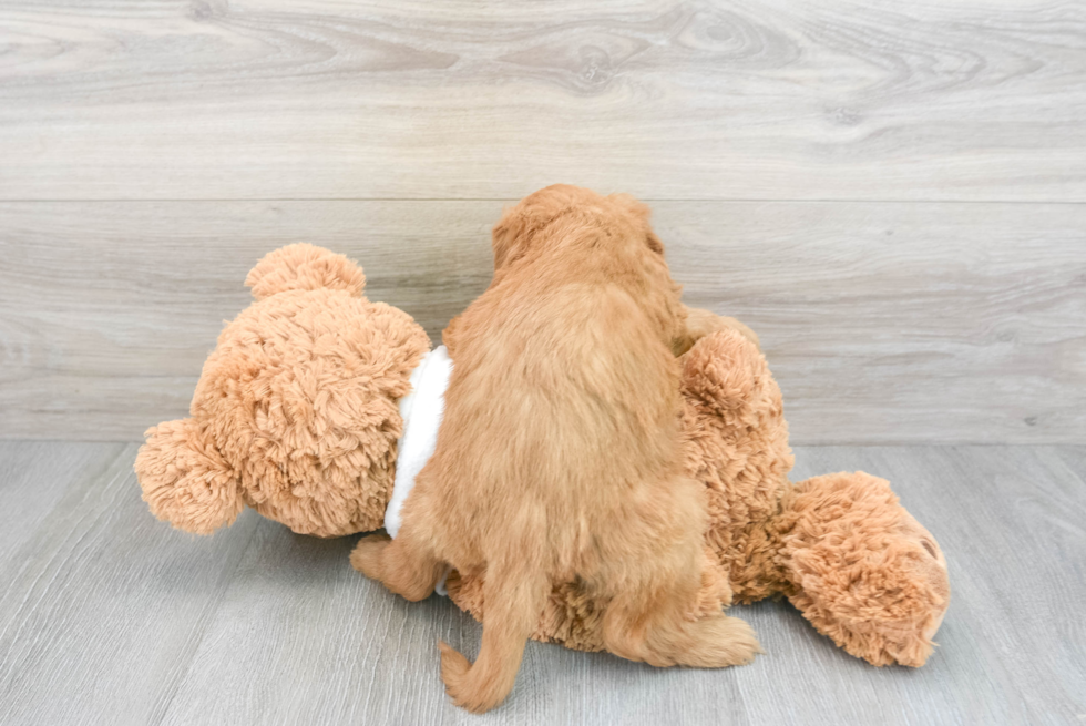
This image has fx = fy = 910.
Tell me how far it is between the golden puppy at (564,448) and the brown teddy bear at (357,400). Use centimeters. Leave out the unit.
14.8
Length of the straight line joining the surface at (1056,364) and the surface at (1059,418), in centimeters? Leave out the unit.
5.6
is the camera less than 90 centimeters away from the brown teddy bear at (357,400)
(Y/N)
Y.
